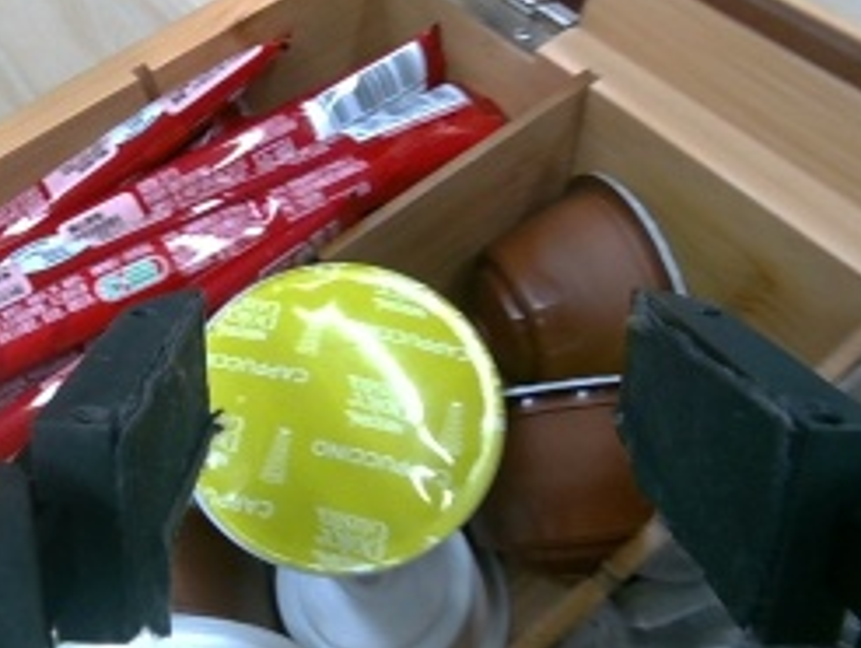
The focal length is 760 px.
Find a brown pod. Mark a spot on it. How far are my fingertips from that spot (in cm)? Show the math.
Where the fingertips would meet: pixel (408, 334), depth ≈ 11.2 cm
Brown pod: pixel (565, 509), depth ≈ 13.8 cm
Ahead = object depth − fingertip depth = 13.8 − 11.2 = 2.6 cm
Right of the fingertips ≈ 3.0 cm
Down from the fingertips ≈ 3.3 cm
Distance = √(ahead² + right² + down²) = √(2.6² + 3.0² + 3.3²) = 5.2 cm
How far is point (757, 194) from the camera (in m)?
0.14
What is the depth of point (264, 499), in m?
0.12
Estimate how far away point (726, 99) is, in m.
0.15
